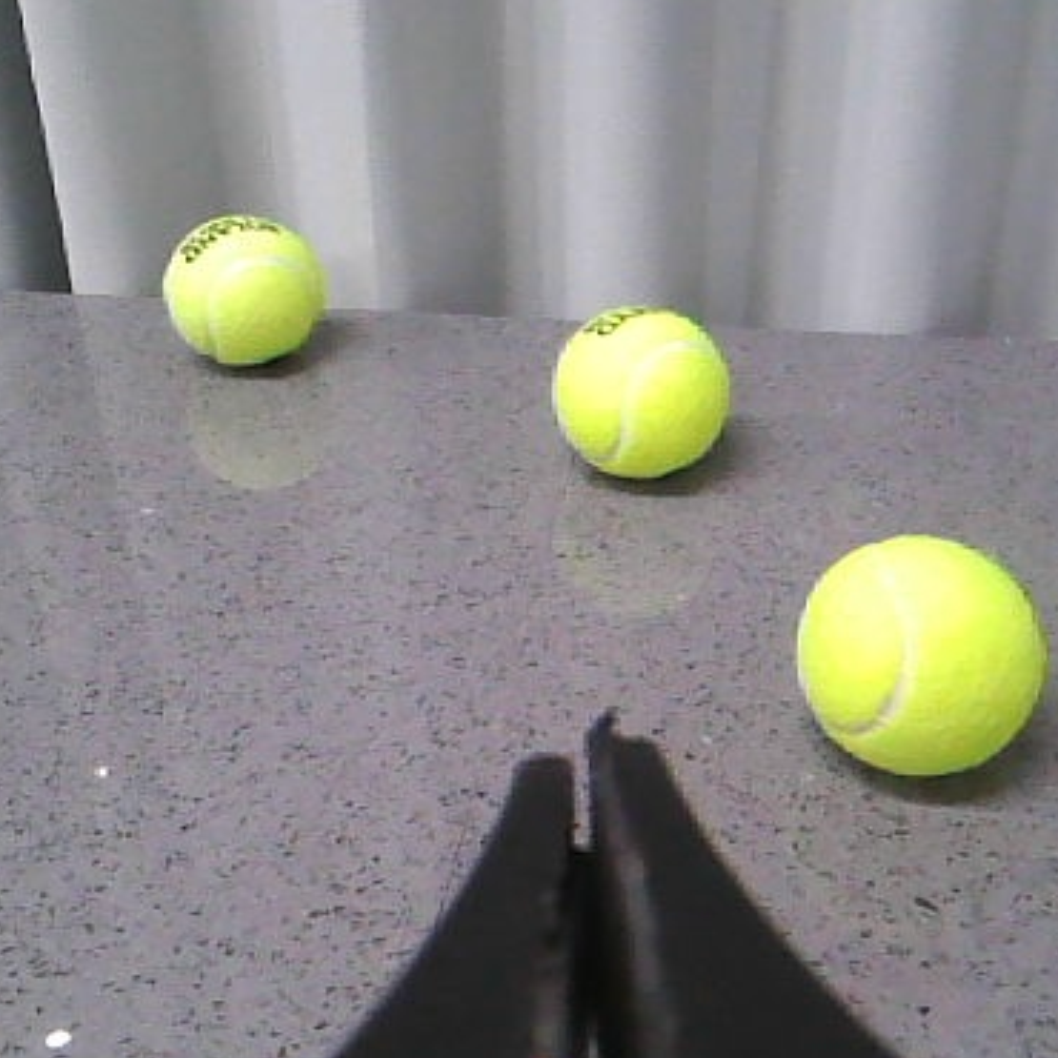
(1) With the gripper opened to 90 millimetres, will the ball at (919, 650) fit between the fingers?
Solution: Yep
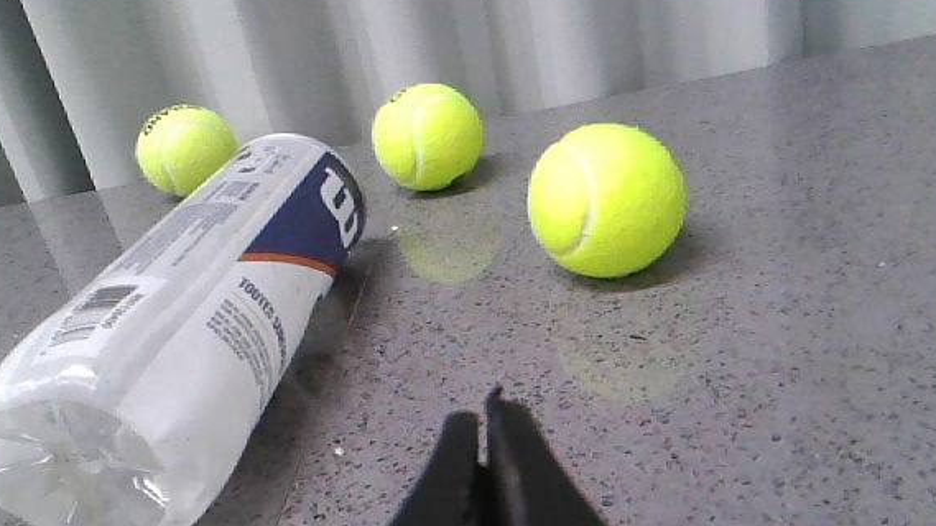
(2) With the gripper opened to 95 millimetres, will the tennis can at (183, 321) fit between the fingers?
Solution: Yep
